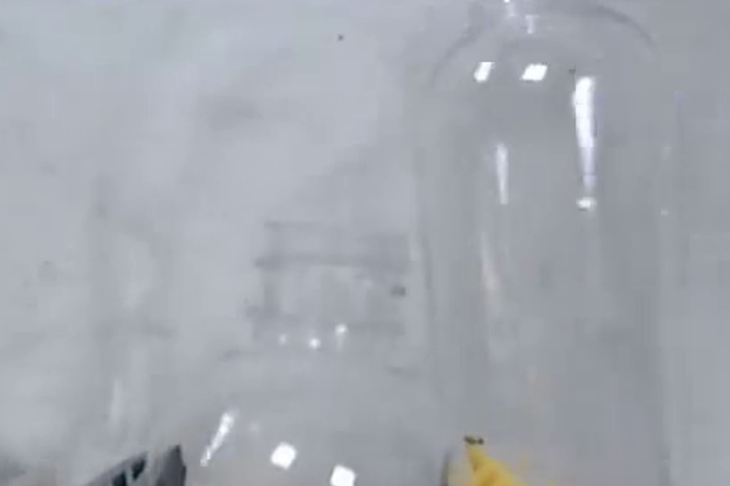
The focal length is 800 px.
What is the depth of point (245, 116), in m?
0.18
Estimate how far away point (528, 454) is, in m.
0.17
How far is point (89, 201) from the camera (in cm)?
18.2
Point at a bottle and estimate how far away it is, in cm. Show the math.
Location: (541, 149)
Opposite edges: (429, 273), (659, 271)
Span in pixels = √((659 - 429)² + (273 - 271)²) = 230 px
Actual span ≈ 4.6 cm
Distance = focal length · actual span / span in pixels = 800 · 4.6 / 230 = 16.0 cm
